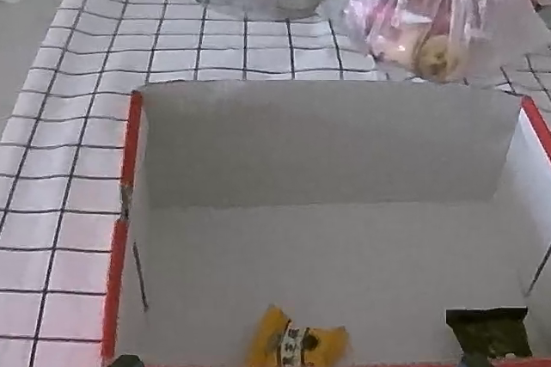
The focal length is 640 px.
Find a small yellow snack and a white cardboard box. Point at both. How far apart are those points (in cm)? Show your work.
Small yellow snack: at (282, 344), depth ~ 38.2 cm
White cardboard box: at (368, 208), depth ~ 49.7 cm
Difference across the image ~ 10.4 cm
Depth difference = 49.7 - 38.2 = 11.5 cm
Straight-line distance = sqrt(difference across the image**2 + depth difference**2) = sqrt(10.4**2 + 11.5**2) = 15.5 cm
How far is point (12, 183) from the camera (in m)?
0.483
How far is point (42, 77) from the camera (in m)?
0.581
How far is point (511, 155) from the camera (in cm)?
46.8
